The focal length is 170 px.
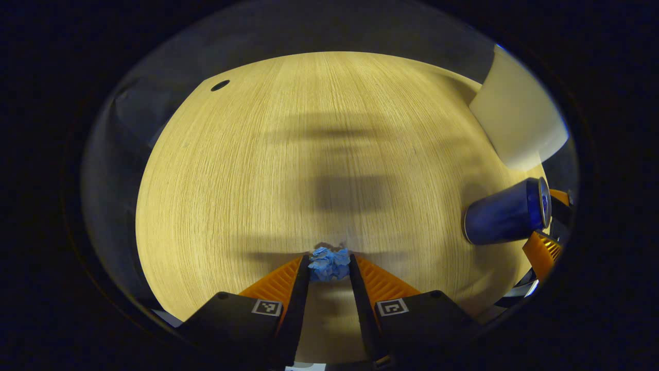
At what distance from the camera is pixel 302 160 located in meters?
0.195

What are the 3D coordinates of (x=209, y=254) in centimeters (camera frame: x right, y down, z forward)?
(-15.1, 9.5, 15.3)

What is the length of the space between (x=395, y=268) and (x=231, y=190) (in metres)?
0.216

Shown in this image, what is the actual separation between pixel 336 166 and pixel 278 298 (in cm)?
16.0

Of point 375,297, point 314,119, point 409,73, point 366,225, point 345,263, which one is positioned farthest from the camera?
point 409,73

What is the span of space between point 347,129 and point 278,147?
9.7cm

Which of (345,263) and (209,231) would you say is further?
(209,231)

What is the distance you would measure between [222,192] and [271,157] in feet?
0.271

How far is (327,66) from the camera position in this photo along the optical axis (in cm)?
28.6

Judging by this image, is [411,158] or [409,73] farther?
[409,73]

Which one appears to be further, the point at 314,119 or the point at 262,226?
the point at 314,119

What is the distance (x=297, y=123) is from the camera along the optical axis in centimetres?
21.8

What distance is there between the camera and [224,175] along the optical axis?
18.9cm

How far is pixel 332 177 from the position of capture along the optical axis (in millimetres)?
184

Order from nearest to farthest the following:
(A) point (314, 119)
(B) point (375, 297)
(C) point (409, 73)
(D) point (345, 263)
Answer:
(B) point (375, 297)
(D) point (345, 263)
(A) point (314, 119)
(C) point (409, 73)

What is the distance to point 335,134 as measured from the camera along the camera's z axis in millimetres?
208

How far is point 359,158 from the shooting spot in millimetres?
194

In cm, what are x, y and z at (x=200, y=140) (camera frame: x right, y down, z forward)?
(-22.7, -9.5, 21.6)

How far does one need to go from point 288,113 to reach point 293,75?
0.151 m

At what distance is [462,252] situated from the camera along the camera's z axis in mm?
144

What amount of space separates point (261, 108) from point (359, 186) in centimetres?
21.9

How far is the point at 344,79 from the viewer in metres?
0.266

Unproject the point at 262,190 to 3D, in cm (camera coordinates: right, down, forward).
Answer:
(-7.7, 0.4, 18.2)
